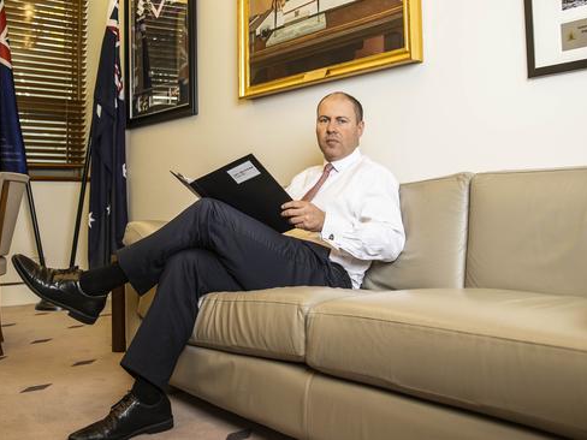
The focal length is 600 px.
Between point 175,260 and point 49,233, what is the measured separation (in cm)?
287

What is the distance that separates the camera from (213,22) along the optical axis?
335 centimetres

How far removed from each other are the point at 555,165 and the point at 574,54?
0.36 meters

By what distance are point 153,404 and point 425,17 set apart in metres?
1.71

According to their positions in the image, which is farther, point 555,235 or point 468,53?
point 468,53

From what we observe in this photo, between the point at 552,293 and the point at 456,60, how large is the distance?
1004 millimetres

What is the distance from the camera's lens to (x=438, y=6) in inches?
89.7

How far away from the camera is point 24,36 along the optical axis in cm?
435

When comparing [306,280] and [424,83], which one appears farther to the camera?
[424,83]

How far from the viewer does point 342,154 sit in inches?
89.0

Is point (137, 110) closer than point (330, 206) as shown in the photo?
No

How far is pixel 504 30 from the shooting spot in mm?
2080

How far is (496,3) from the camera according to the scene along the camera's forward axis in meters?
2.10

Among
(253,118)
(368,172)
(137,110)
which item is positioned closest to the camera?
(368,172)

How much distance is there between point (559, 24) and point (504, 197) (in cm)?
63

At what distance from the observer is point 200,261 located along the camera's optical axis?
1.82 metres

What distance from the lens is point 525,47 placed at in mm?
2033

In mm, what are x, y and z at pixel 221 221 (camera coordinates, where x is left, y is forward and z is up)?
(213, 1795, -5)

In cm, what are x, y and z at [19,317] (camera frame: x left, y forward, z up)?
(167, 370, -60)

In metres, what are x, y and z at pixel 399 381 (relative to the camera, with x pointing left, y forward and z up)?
(-0.23, 1.26, -0.34)

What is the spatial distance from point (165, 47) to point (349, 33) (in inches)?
60.1

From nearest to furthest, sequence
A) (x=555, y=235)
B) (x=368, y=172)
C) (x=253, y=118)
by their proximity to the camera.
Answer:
(x=555, y=235)
(x=368, y=172)
(x=253, y=118)

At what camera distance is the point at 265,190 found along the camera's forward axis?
74.0 inches
